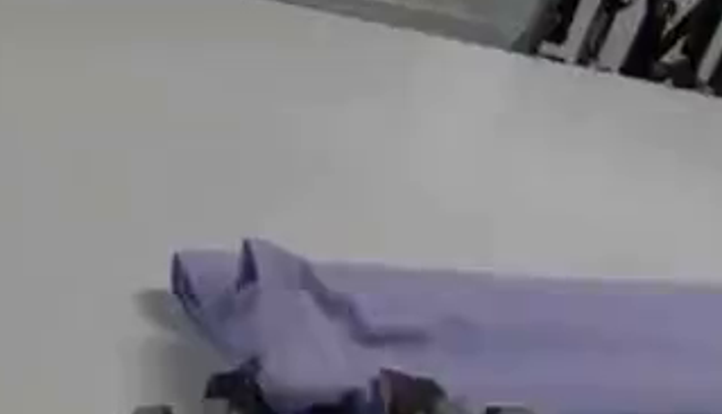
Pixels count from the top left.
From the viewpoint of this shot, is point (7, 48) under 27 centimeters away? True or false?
False
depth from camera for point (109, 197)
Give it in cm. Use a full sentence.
Seen from the camera, point (109, 197) lies at a depth of 37.3 centimeters.
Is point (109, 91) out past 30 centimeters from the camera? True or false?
True
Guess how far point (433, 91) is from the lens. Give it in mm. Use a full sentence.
The distance from the camera to point (433, 91) is 635 millimeters.
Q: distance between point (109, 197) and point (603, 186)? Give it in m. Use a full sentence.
Point (109, 197) and point (603, 186) are 0.354 meters apart.
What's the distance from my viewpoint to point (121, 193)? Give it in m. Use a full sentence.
Point (121, 193) is at a depth of 0.380 meters.
